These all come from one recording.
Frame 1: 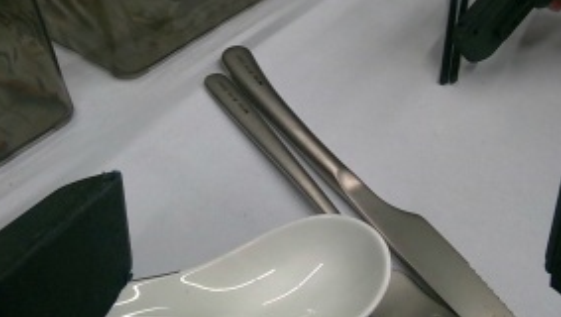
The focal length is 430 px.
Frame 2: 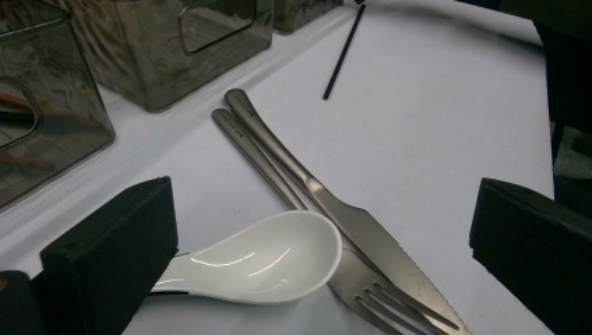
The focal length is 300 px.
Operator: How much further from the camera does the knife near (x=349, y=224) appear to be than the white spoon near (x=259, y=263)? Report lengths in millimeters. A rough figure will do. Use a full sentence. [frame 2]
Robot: The camera's distance to the knife near (x=349, y=224) is greater than its distance to the white spoon near (x=259, y=263) by 28 millimetres.
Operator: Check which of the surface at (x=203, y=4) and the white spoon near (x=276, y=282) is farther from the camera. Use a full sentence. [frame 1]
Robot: Ranking the surface at (x=203, y=4) and the white spoon near (x=276, y=282) by depth, the farther comes out as the surface at (x=203, y=4).
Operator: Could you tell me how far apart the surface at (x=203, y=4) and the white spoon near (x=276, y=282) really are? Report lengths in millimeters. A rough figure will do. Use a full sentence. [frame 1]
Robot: The distance separating the surface at (x=203, y=4) and the white spoon near (x=276, y=282) is roughly 167 millimetres.
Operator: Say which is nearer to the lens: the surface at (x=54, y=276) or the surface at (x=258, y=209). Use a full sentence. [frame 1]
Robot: Looking at the surface at (x=54, y=276) and the surface at (x=258, y=209), the camera sits closer to the surface at (x=54, y=276).
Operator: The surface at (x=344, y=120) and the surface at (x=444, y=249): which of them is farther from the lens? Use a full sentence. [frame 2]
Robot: Of the two, the surface at (x=344, y=120) and the surface at (x=444, y=249), the farther is the surface at (x=344, y=120).
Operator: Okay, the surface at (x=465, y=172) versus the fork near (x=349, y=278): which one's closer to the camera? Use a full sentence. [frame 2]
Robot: Of the surface at (x=465, y=172) and the fork near (x=349, y=278), the camera is closer to the fork near (x=349, y=278).
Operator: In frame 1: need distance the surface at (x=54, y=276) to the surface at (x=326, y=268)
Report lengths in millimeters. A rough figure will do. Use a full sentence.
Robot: The surface at (x=54, y=276) and the surface at (x=326, y=268) are 95 millimetres apart.
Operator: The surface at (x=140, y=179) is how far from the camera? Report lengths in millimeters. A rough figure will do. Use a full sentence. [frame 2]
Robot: The photo places the surface at (x=140, y=179) at a depth of 176 millimetres.
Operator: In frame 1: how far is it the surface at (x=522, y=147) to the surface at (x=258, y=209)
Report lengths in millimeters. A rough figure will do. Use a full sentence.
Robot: The segment joining the surface at (x=522, y=147) and the surface at (x=258, y=209) has a length of 139 millimetres.
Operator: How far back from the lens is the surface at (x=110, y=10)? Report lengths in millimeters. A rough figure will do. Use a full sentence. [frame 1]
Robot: By my estimate, the surface at (x=110, y=10) is 201 millimetres from the camera.
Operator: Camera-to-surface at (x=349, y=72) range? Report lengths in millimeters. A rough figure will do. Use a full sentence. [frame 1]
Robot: Relative to the camera, the surface at (x=349, y=72) sits at a depth of 246 millimetres.
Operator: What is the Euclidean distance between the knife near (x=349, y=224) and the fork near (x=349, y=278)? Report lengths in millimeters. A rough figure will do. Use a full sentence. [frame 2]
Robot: The vector from the knife near (x=349, y=224) to the fork near (x=349, y=278) has a length of 31 millimetres.
